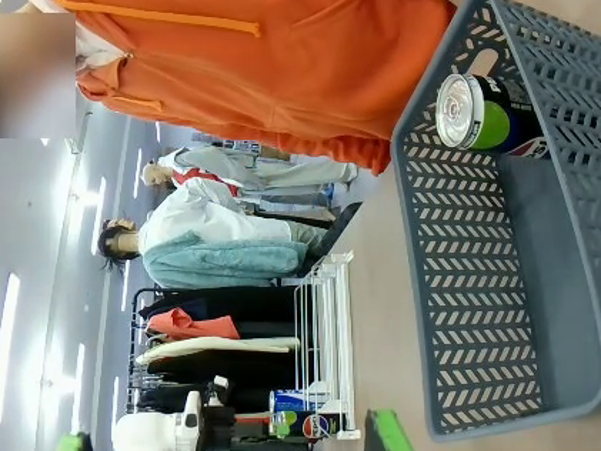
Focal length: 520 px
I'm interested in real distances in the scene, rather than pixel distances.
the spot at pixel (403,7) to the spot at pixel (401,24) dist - 0.026 metres
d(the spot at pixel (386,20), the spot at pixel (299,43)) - 0.131 metres
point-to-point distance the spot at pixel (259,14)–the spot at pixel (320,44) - 0.096 metres
